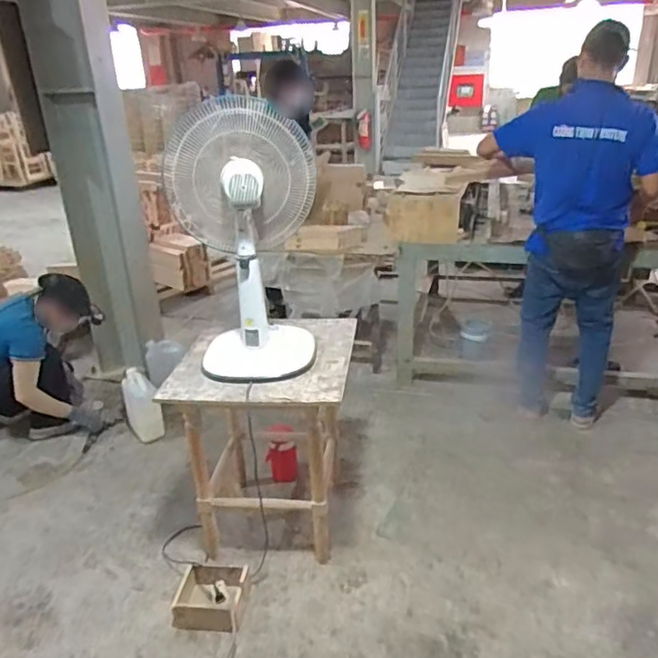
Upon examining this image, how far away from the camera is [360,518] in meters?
2.059

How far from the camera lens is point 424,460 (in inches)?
92.37

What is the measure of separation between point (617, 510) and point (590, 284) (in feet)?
2.833

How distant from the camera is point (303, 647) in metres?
1.635

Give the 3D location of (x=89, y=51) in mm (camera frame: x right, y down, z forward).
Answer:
(-972, -1128, 2375)

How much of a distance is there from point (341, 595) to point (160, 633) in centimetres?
54.5

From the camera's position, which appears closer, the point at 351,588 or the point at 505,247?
the point at 351,588

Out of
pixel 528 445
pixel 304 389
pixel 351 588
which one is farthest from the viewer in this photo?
pixel 528 445

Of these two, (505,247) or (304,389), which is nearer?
(304,389)

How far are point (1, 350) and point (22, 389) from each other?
0.184 metres

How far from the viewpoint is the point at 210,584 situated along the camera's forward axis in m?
1.805

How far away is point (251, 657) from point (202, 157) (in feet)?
4.561

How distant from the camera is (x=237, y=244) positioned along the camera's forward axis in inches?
63.21

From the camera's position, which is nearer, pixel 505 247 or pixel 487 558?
pixel 487 558

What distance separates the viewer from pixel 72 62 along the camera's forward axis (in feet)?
7.954

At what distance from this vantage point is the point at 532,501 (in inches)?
83.52

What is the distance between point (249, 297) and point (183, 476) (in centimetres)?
99.1

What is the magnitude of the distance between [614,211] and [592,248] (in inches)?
6.26

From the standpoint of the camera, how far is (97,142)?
8.476 ft

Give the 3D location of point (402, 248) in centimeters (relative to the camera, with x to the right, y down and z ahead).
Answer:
(33.5, -36.6, 260.9)

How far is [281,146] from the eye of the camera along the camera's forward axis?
1620 mm

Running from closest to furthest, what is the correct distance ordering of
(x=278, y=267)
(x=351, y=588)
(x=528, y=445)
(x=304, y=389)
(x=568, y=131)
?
1. (x=304, y=389)
2. (x=351, y=588)
3. (x=568, y=131)
4. (x=528, y=445)
5. (x=278, y=267)

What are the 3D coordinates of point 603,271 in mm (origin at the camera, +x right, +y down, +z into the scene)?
(1072, -225, 2236)
